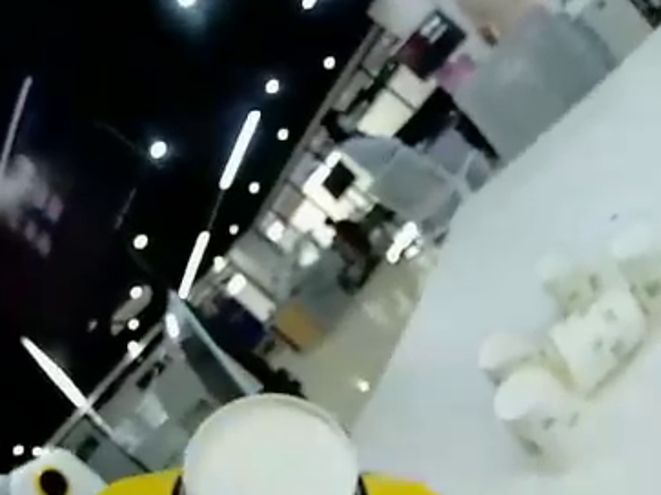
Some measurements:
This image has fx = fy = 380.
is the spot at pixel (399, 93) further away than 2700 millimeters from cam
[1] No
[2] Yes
2
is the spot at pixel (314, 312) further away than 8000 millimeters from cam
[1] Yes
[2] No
2
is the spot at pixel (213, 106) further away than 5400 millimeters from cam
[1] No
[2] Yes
1
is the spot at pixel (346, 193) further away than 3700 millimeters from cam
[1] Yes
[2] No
1
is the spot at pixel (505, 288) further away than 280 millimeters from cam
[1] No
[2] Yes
2
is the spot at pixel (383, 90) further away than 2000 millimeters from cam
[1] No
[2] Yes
2
